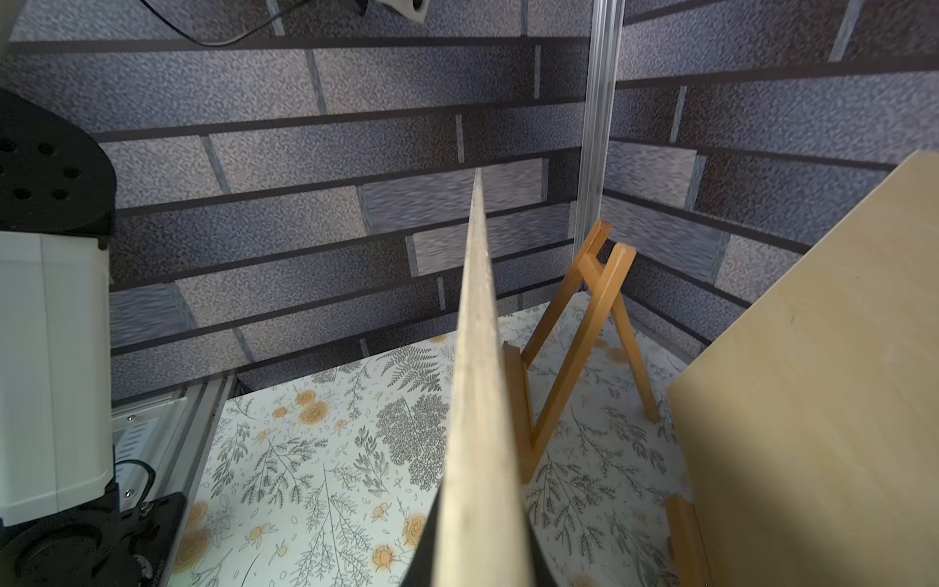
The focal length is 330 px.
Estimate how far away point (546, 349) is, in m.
0.589
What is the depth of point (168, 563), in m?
0.336
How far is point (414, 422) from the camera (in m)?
0.463
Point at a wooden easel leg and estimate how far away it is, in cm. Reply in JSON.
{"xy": [624, 253], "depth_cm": 30.4}
